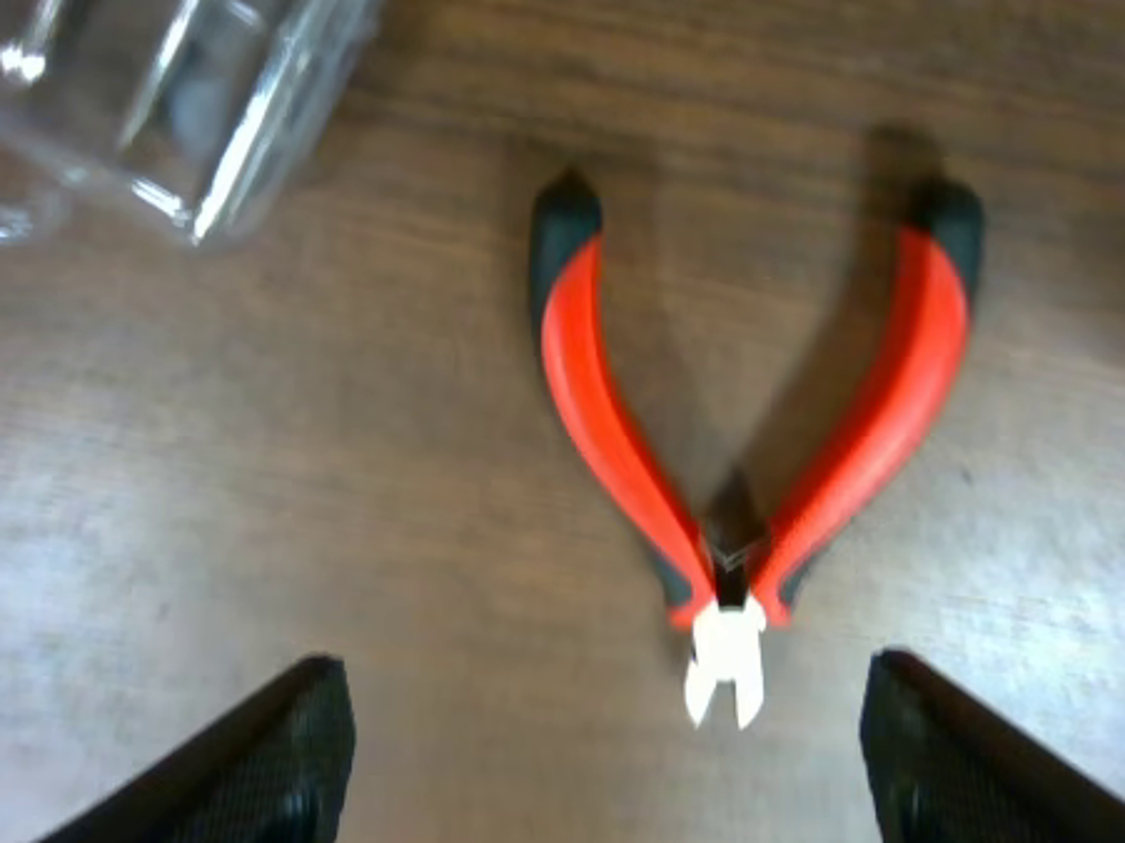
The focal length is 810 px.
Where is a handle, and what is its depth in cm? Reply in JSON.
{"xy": [564, 248], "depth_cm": 12.1}
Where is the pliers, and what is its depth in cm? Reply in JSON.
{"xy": [901, 395], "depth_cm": 13.1}
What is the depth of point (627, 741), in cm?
17.6
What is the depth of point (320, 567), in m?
0.157
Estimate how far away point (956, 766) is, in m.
0.071
